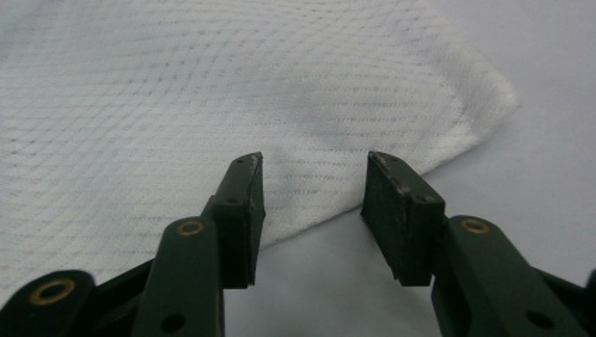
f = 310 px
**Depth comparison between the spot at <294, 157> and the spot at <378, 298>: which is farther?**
The spot at <294, 157> is deeper.

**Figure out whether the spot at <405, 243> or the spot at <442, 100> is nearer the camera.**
the spot at <405, 243>

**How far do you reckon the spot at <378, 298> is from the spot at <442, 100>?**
About 8.0 centimetres.

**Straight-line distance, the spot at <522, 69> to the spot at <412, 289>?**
~10.2 centimetres

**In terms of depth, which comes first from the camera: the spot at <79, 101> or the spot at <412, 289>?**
That's the spot at <412, 289>.

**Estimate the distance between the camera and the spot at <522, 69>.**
Around 12.6 centimetres.

